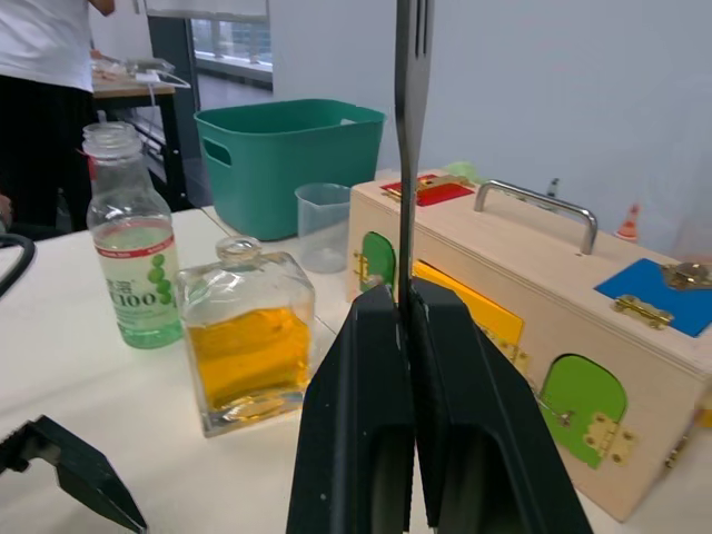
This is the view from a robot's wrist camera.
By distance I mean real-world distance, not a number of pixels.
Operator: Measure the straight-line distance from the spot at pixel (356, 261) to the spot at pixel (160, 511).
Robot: About 0.263 m.
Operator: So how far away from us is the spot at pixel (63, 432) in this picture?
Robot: About 0.230 m.
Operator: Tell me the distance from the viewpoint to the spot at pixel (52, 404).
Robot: About 0.330 m.
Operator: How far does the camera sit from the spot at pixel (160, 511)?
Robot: About 0.266 m.
